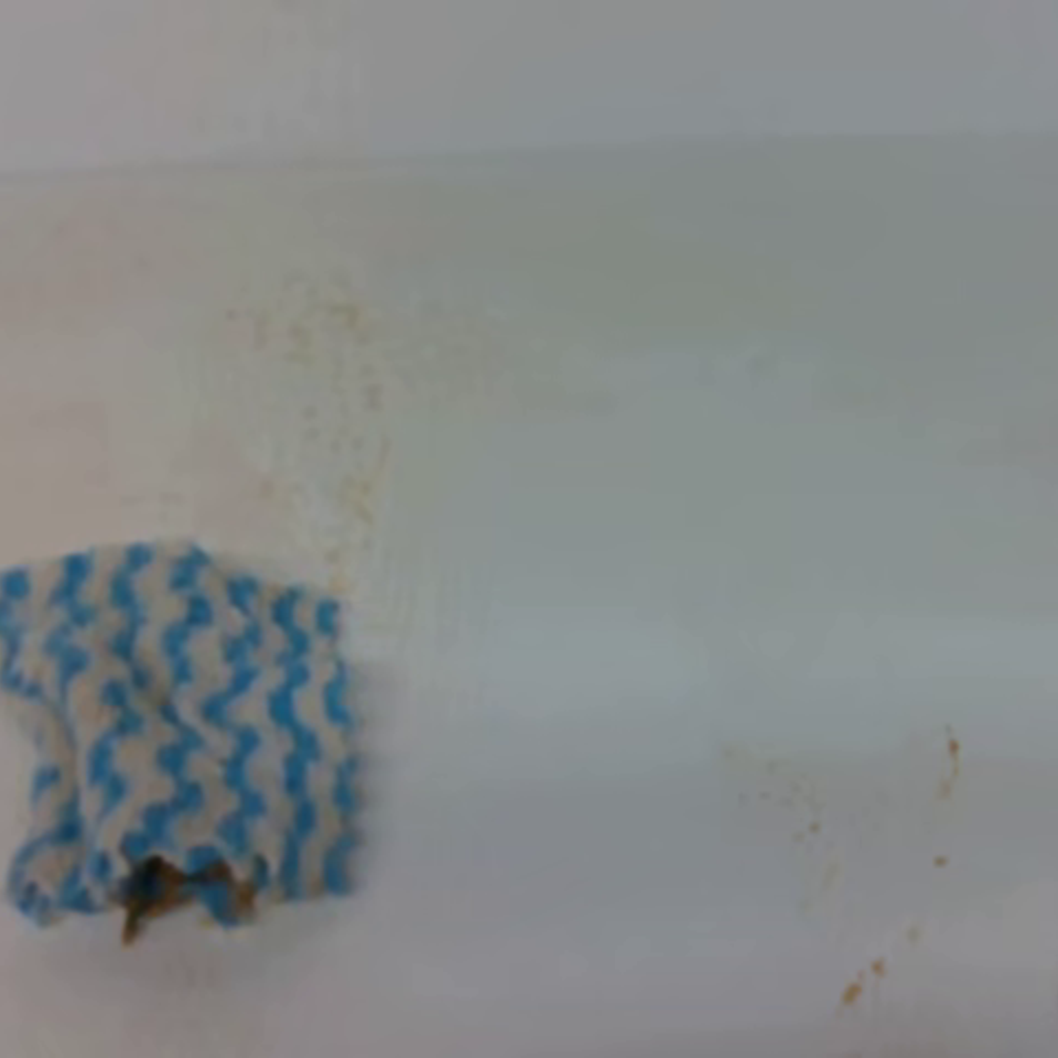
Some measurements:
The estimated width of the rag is 7.0 centimeters.
